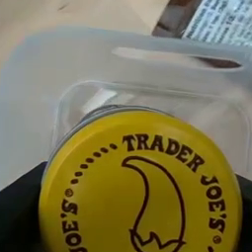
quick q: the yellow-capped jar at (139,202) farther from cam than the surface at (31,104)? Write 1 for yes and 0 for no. 0
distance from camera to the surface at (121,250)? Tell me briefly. Roughly 73 mm from the viewpoint.
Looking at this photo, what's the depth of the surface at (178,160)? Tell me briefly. 73 mm or so.
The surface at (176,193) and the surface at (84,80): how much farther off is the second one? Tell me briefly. My estimate is 129 mm.
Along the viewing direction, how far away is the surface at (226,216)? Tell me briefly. I'd say 74 mm.
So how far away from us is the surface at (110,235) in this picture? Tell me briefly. Depth: 72 mm.
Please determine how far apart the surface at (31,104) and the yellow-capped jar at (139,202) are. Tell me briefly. It comes to 147 mm.
